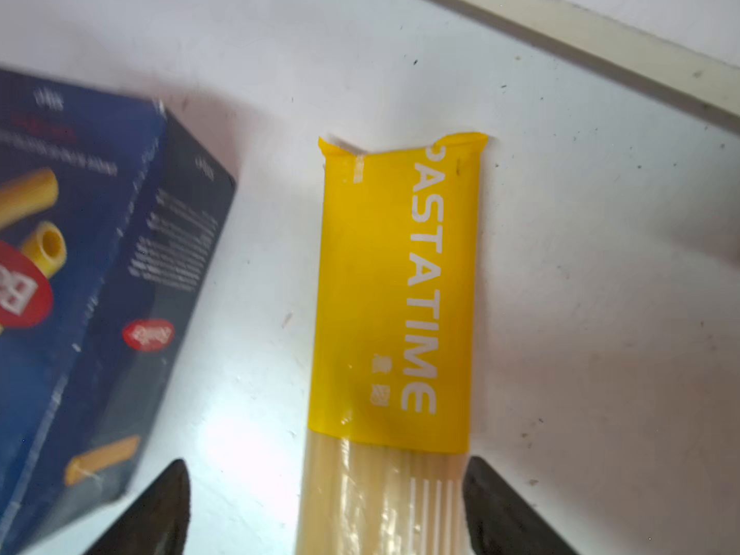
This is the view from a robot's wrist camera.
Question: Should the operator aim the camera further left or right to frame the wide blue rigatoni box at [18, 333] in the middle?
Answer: left

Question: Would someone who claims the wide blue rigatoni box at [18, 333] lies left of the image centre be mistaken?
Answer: no

